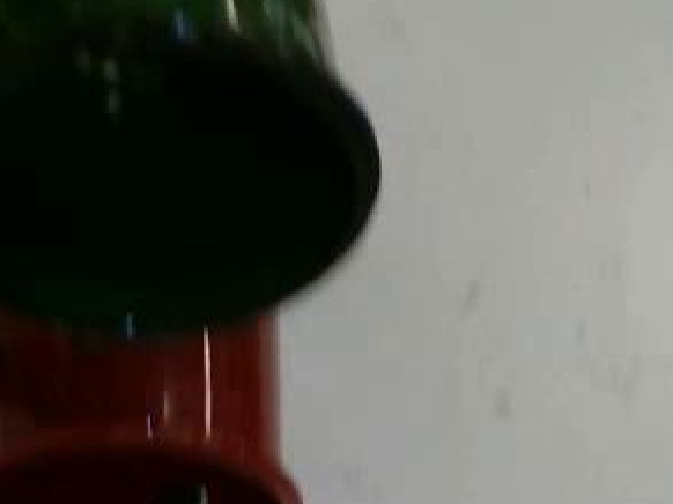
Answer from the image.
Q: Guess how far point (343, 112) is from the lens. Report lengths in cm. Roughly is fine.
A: 26 cm.
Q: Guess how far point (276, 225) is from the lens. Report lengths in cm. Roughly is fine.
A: 30 cm.
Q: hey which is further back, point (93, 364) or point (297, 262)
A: Point (93, 364).
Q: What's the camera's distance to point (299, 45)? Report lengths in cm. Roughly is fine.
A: 26 cm.
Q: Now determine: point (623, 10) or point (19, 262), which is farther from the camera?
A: Point (623, 10).
